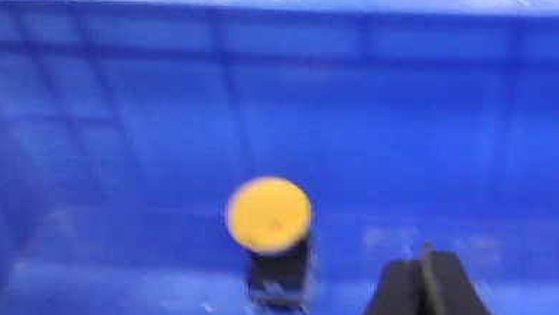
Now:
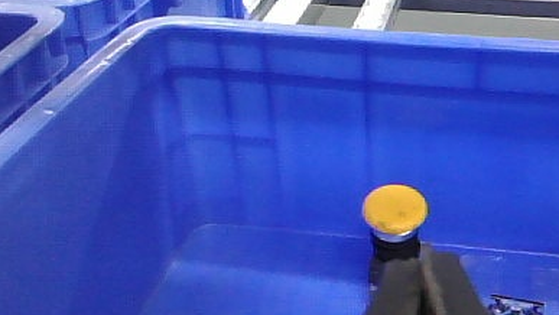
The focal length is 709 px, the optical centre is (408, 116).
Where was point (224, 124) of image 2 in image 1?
[51, 105]
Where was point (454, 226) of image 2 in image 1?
[357, 199]
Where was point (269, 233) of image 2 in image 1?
[139, 214]
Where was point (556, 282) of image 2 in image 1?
[478, 259]
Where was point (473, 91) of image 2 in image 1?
[360, 60]
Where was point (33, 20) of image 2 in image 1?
out of view
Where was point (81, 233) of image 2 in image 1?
out of view
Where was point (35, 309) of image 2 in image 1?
out of view
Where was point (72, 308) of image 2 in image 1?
out of view
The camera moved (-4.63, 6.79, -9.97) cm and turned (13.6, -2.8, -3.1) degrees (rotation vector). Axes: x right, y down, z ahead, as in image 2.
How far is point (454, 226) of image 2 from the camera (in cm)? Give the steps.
Same point in image 1: (357, 199)
Lens distortion: small
Corrected for the turn = (357, 199) rotated by (-13.6, 2.8, 3.1) degrees = (381, 375)
Parallax in y = 375 - 226 = 149 px
Pixels from centre = 375 - 116 = 259 px
Depth = (focal length · move down - pixels from centre · move ahead) / parallax = (709 · 6.79 - 259 · (-9.97)) / 149 = (4814.11 - (-2582.23)) / 149 = 7396.34 / 149 = 49.6 cm
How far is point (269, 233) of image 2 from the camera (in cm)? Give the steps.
Same point in image 1: (139, 214)
Lens distortion: small
Corrected for the turn = (139, 214) rotated by (-13.6, 2.8, 3.1) degrees = (153, 376)
Parallax in y = 376 - 233 = 143 px
Pixels from centre = 376 - 116 = 260 px
Depth = (focal length · move down - pixels from centre · move ahead) / parallax = (709 · 6.79 - 260 · (-9.97)) / 143 = (4814.11 - (-2592.2)) / 143 = 7406.31 / 143 = 51.8 cm
